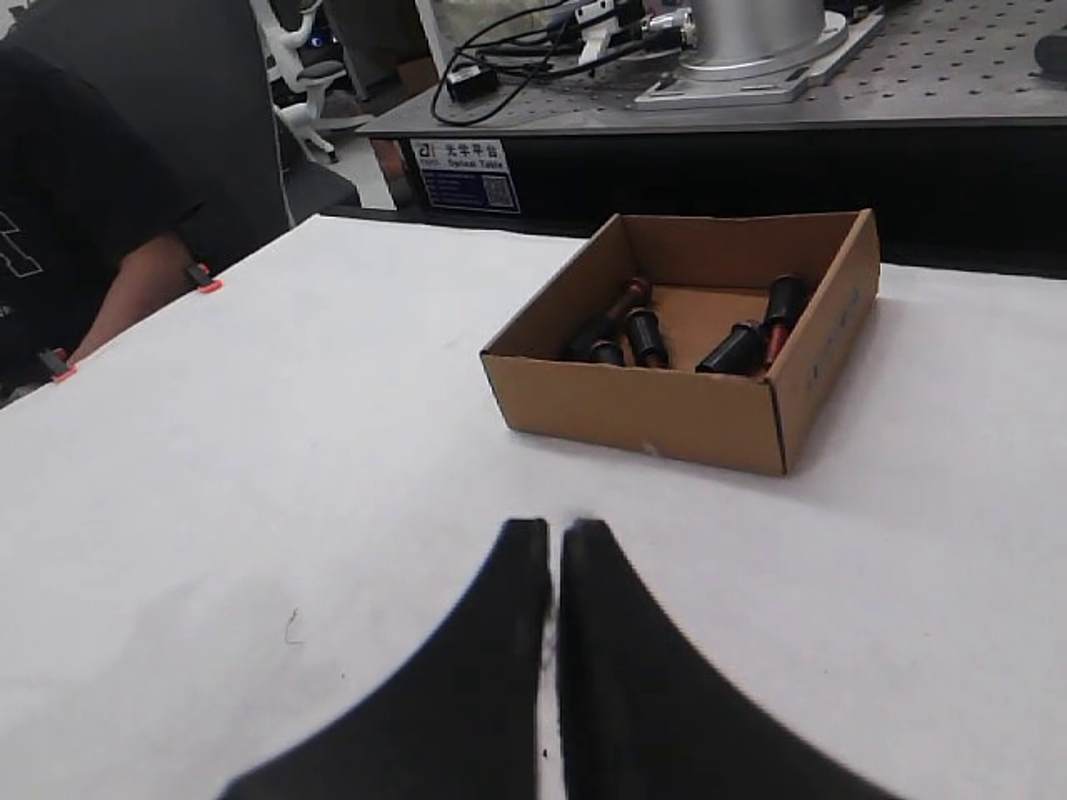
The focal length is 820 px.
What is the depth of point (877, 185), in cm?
50.4
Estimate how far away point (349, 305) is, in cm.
60.8
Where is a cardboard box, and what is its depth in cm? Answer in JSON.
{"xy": [712, 267], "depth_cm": 47.6}
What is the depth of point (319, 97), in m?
2.90
